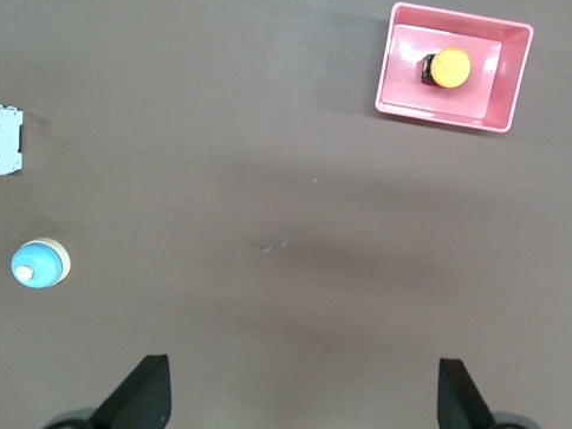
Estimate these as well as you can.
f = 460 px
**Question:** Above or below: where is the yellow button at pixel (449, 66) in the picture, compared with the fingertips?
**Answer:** above

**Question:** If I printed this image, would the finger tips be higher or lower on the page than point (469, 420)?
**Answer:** higher

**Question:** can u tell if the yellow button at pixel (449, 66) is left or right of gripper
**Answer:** right

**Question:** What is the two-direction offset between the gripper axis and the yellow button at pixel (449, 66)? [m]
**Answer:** right 0.122m, up 0.160m

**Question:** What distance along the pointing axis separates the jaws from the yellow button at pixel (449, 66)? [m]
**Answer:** about 0.303m

